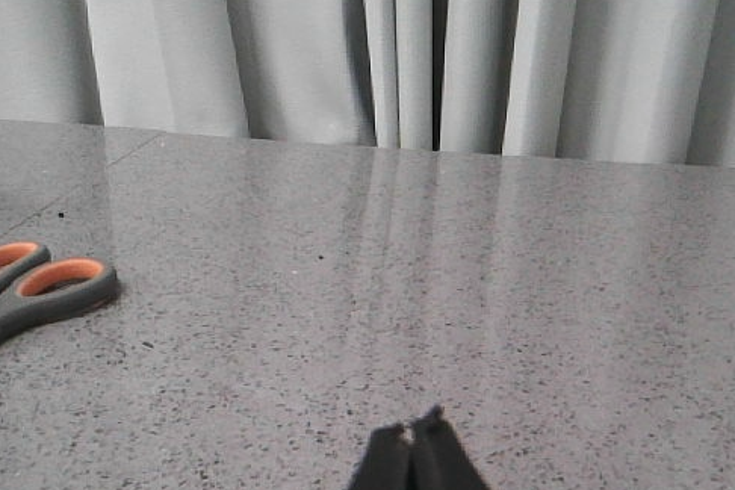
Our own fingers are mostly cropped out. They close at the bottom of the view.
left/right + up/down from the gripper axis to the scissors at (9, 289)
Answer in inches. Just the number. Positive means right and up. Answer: [-7.2, -2.1]
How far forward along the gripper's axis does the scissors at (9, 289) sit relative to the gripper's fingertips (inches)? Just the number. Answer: 8.7
